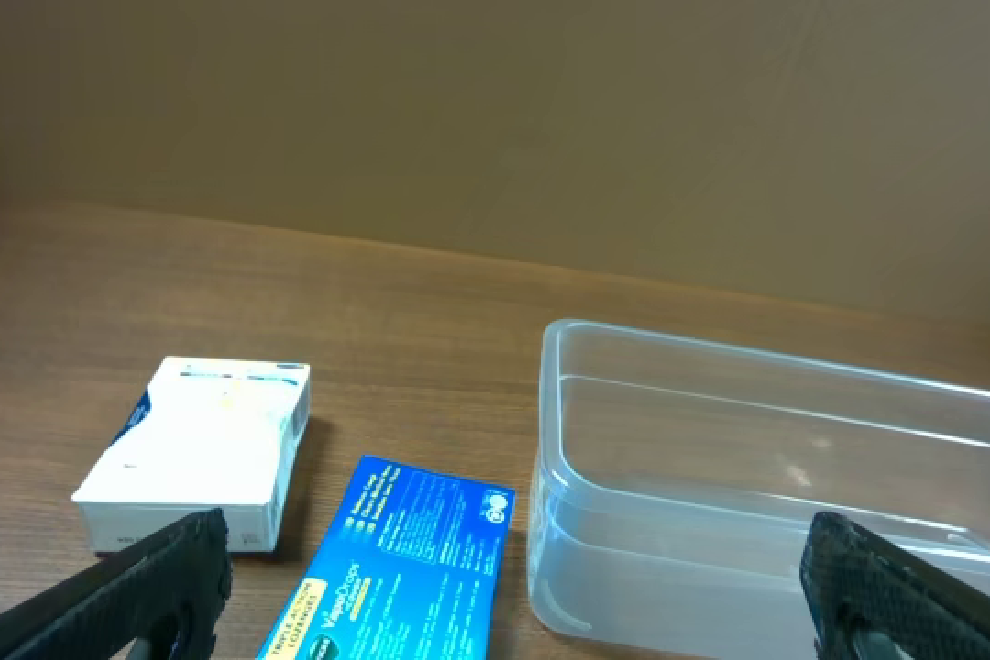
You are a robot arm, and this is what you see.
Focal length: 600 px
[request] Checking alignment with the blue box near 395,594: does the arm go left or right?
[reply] left
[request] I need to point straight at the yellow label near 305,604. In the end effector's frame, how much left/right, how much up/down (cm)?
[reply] 8.2 left and 12.2 down
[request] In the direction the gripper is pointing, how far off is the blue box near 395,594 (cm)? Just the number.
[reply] 9.5
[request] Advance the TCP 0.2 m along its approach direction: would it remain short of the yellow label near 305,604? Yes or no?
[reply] no
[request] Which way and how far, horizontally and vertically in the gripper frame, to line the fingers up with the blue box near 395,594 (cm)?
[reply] 5.0 left and 12.7 down
